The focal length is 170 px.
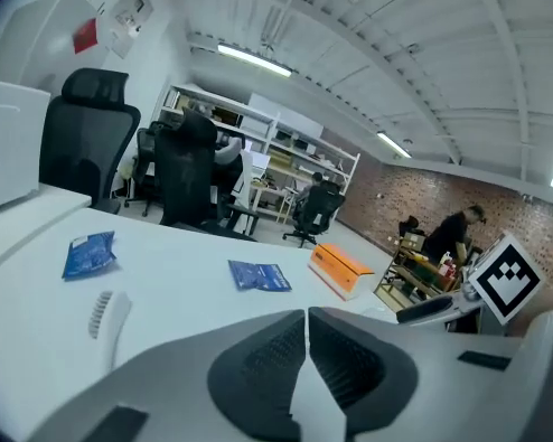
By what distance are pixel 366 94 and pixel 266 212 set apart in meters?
4.06

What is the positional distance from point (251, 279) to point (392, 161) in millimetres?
8026

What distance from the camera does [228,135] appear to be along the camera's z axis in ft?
5.11

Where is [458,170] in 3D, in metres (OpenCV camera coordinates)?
(5.812, -1.747, 3.473)

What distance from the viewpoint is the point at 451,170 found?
3699mm

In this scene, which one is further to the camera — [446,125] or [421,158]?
[421,158]

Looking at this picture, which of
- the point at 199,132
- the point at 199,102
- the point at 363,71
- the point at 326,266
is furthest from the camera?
the point at 199,102

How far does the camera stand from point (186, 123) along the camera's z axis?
37.94 inches

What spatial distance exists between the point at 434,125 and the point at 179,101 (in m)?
6.00

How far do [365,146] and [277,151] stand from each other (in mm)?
4017

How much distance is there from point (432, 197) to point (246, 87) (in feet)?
23.12

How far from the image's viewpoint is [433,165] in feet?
14.16

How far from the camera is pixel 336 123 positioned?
5027 mm

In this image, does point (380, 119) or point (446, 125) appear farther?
point (380, 119)

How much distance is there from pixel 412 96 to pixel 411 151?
12.349 feet

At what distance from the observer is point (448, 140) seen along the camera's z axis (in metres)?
2.98

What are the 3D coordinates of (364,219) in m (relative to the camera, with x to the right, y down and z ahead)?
(4.044, -0.065, 7.126)

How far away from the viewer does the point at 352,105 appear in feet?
13.82

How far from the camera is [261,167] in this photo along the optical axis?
3372 mm

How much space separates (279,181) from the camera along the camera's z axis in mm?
4731

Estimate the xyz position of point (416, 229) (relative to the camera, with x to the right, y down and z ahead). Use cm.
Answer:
(307.4, 19.1, 294.0)

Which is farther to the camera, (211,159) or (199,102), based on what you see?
(199,102)

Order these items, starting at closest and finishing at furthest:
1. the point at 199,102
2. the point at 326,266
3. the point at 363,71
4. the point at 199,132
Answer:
the point at 326,266, the point at 199,132, the point at 363,71, the point at 199,102
